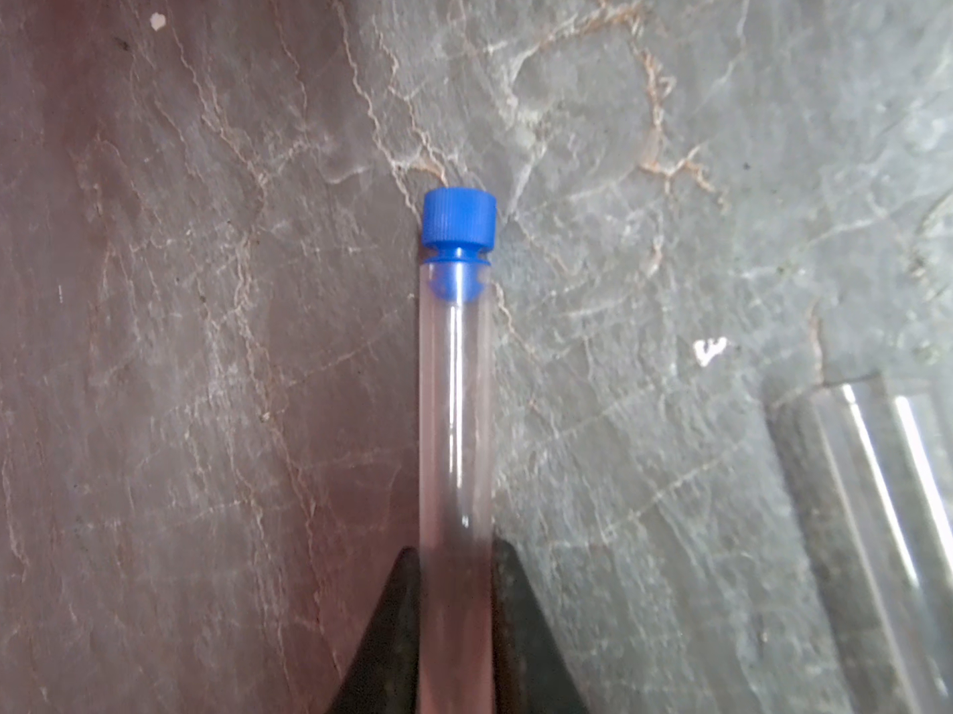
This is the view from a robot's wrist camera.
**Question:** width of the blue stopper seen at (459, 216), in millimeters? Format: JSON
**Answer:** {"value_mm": 16}

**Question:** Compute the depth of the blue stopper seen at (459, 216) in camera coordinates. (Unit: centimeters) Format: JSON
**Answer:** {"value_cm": 9.3}

